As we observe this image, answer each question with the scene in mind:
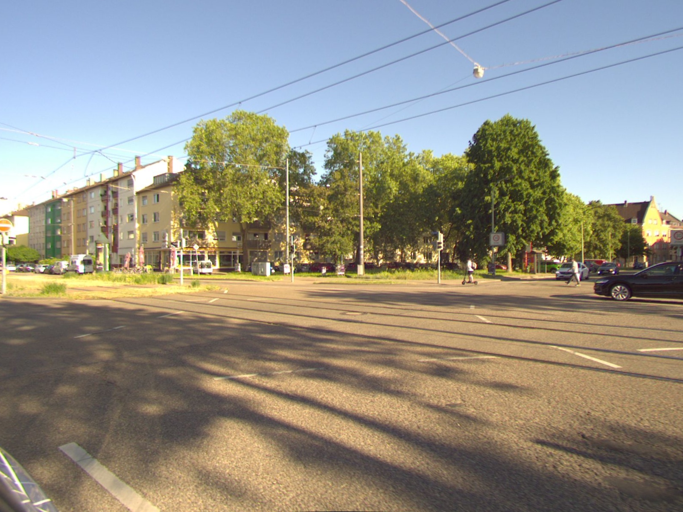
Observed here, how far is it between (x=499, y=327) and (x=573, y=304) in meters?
7.21

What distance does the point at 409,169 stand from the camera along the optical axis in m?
51.0

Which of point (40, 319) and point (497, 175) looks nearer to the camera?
point (40, 319)

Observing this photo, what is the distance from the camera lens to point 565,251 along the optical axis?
4671 centimetres

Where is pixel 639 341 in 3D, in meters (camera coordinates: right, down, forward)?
(4.97, 1.39, 7.07)

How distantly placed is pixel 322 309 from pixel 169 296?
29.6 feet

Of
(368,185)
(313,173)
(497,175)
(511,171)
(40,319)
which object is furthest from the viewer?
(313,173)

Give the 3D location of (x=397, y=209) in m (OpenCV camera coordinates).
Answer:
(6.98, -5.60, 52.91)

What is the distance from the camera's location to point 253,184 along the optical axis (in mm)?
64569

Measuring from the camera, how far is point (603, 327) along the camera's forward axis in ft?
28.8

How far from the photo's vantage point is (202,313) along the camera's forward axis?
12273 mm

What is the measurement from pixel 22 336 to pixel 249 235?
6028cm

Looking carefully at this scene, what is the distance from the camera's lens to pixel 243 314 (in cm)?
1191

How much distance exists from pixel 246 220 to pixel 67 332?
4572 cm

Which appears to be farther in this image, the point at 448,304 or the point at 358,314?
the point at 448,304

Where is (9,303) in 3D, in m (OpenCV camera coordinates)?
(-12.58, 1.75, 16.24)

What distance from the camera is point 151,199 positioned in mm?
65574

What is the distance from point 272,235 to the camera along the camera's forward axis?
6890 centimetres

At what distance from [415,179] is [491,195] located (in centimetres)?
1090

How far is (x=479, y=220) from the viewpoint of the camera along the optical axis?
43.7 m

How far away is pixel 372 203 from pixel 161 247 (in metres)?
32.0

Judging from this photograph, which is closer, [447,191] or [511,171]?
[511,171]

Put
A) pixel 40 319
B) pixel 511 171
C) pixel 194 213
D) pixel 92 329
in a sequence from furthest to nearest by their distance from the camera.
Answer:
pixel 194 213 → pixel 511 171 → pixel 40 319 → pixel 92 329
